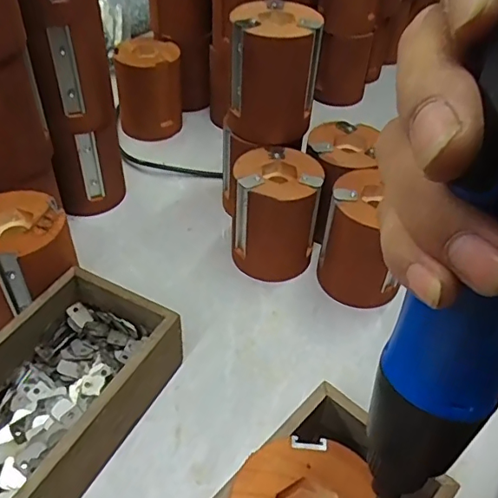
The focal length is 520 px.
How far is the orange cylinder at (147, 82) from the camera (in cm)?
65.1
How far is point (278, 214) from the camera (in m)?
0.444
